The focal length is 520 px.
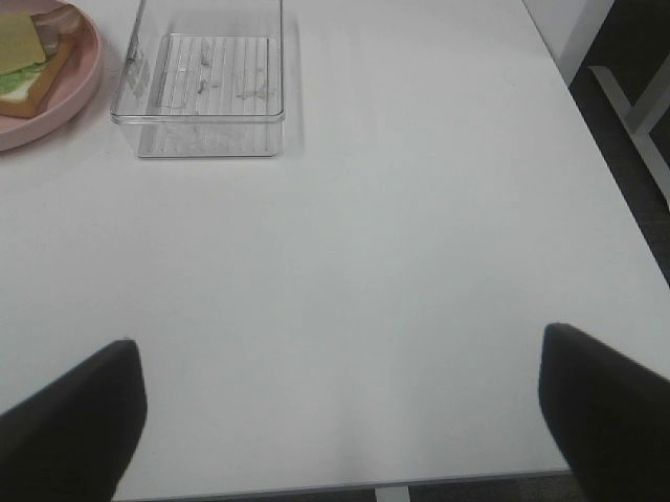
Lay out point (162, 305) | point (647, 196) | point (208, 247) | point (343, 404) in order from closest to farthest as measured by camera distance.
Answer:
point (343, 404), point (162, 305), point (208, 247), point (647, 196)

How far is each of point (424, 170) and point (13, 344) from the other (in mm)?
326

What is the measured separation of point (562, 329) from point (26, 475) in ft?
0.334

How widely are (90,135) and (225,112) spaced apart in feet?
0.376

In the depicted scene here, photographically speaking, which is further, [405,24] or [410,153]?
[405,24]

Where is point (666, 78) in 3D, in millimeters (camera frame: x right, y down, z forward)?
(868, -400, 1381)

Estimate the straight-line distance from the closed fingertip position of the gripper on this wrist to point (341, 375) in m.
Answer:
0.225

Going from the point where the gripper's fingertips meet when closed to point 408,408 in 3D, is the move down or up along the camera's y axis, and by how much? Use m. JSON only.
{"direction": "down", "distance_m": 0.079}

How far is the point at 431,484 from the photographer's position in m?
0.309

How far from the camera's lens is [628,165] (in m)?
1.460

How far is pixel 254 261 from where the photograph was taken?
0.383m

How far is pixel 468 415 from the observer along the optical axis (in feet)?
1.073

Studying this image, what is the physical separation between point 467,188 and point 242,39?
278 mm

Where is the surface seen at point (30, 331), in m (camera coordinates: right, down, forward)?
(-0.198, 0.065, 0.345)

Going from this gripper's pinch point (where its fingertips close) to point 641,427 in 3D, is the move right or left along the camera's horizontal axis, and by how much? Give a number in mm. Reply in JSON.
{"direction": "right", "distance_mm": 50}

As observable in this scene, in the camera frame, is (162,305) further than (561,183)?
No

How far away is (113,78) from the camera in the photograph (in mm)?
490

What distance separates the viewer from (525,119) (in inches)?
19.21

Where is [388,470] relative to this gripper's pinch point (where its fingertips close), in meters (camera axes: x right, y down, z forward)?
(0.031, 0.108, 0.186)

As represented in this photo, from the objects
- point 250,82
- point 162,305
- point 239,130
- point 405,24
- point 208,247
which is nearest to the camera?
point 162,305

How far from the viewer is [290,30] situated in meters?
0.549

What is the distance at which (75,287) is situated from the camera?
0.365 m

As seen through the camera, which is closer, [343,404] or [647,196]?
[343,404]

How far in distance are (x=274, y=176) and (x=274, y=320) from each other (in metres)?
0.131

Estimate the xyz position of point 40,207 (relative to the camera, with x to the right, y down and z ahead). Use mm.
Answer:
(-224, -18, 402)

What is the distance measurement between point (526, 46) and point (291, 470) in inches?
18.60

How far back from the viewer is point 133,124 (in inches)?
15.69
